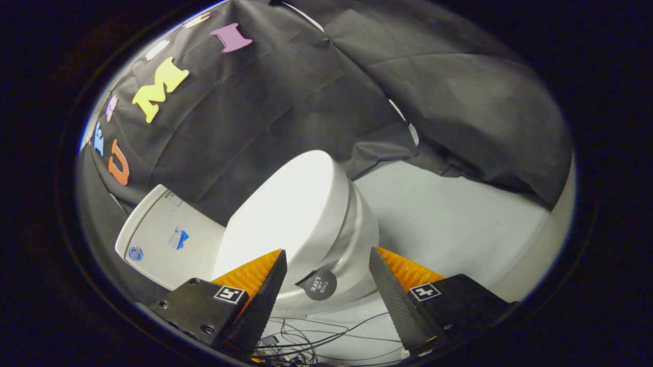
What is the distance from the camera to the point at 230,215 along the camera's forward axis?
100.1 centimetres

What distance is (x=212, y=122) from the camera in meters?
0.675

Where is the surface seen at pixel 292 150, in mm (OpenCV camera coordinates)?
(-193, -217, 937)

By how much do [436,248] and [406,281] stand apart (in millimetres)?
488

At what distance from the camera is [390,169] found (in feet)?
2.899

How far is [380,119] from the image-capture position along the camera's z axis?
862 millimetres

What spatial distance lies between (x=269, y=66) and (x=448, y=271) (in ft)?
4.005

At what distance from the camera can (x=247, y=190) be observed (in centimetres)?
97.1

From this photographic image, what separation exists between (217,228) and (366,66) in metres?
0.928

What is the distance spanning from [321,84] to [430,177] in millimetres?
753

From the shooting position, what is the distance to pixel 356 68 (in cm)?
64.3

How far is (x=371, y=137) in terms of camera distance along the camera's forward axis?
3.129 ft

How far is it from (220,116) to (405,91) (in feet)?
2.831

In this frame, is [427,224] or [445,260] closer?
[445,260]

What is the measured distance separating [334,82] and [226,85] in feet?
1.833

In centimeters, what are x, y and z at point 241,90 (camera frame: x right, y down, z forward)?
(-43.2, -54.2, 64.2)

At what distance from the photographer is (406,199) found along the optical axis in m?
0.664

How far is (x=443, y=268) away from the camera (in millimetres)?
350

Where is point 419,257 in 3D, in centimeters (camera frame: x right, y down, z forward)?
(30.6, 28.0, 43.9)

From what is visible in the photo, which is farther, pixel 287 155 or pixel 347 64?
pixel 287 155

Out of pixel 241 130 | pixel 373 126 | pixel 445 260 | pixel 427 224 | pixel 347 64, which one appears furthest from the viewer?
pixel 373 126

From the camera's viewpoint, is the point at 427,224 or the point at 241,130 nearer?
the point at 427,224

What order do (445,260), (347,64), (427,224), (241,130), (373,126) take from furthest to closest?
(373,126) > (241,130) > (347,64) > (427,224) > (445,260)
